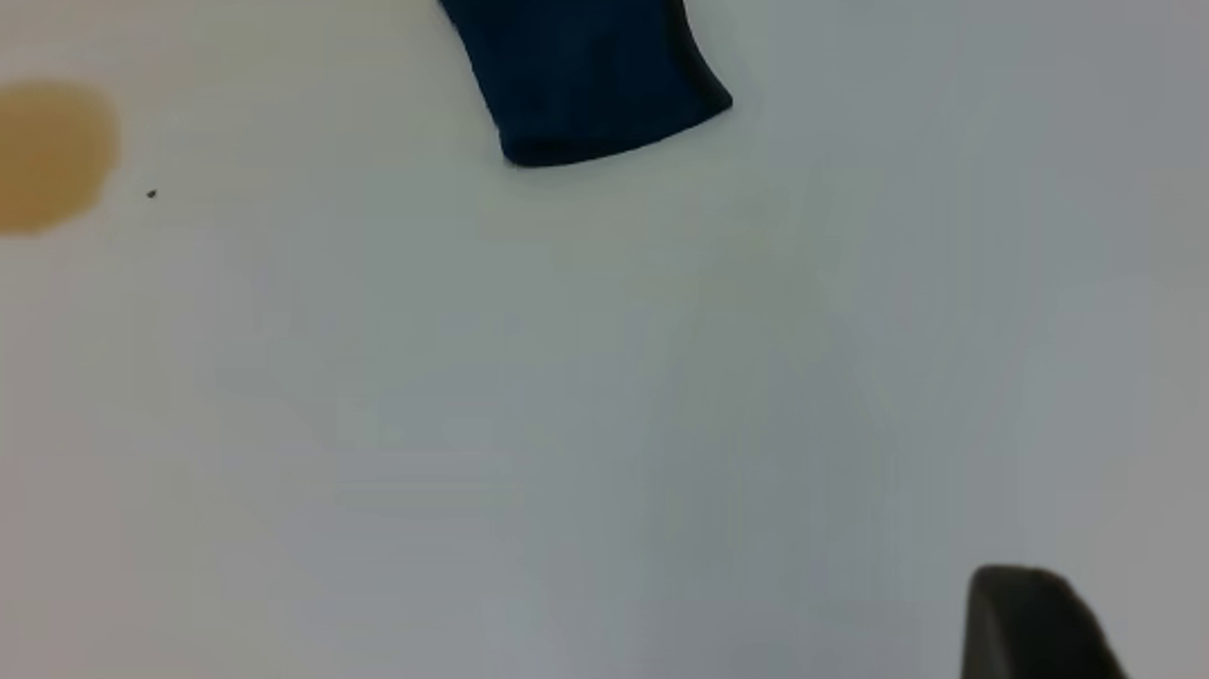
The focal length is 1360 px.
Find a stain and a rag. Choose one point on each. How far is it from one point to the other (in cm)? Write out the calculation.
Stain: pixel (12, 156), depth ≈ 59.2 cm
Rag: pixel (580, 52), depth ≈ 61.4 cm
Gap across the image ≈ 24.8 cm
Depth gap = 61.4 - 59.2 = 2.2 cm
Straight-line distance = √(gap across the image² + depth gap²) = √(24.8² + 2.2²) = 24.9 cm
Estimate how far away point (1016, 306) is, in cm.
54.8
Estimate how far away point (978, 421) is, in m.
0.522
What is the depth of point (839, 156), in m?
0.590
